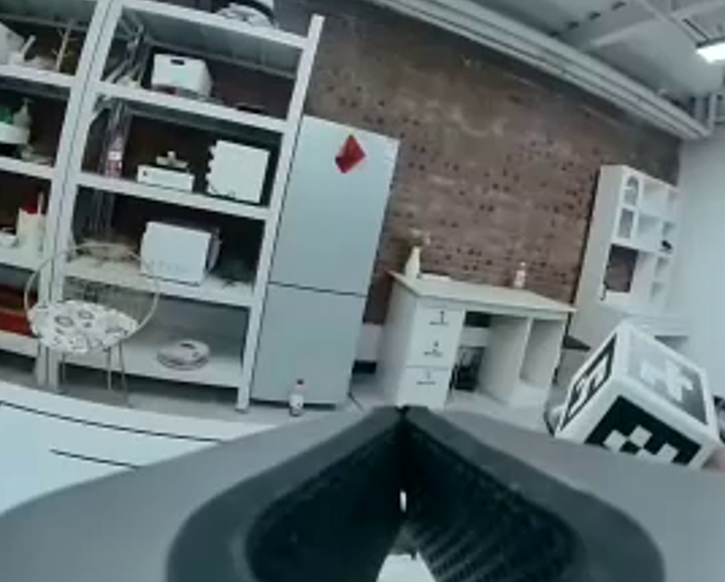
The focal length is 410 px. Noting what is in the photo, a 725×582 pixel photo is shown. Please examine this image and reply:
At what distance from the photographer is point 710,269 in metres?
3.02

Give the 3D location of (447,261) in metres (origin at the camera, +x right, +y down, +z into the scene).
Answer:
(0.610, -0.206, 2.885)

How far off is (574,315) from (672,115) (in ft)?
6.36

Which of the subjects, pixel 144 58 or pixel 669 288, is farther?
pixel 669 288

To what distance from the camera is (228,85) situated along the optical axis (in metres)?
2.18

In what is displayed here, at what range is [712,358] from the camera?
9.680ft

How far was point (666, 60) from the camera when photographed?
8.049ft

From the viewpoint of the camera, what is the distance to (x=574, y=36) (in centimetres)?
245.0

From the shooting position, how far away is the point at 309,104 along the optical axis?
234.3 centimetres

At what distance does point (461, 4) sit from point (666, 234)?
9.141 feet

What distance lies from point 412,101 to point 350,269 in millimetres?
1298

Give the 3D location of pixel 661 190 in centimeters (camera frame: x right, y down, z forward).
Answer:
(259.9, -78.5, 295.3)

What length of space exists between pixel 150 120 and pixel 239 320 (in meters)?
1.31

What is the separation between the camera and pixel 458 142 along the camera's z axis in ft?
8.77

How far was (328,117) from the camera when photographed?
2.40 m

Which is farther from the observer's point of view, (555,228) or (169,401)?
(555,228)

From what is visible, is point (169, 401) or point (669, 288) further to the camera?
point (669, 288)

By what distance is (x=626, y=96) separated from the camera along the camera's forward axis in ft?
8.72

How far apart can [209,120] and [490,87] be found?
1.97m

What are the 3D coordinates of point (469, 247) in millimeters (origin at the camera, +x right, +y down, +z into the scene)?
(779, -305, 2903)

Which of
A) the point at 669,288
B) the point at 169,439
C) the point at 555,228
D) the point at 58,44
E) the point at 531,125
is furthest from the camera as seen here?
the point at 669,288

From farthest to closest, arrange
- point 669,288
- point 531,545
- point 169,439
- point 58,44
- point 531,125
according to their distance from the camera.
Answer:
point 669,288
point 531,125
point 58,44
point 169,439
point 531,545

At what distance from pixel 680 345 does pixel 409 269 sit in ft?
9.20
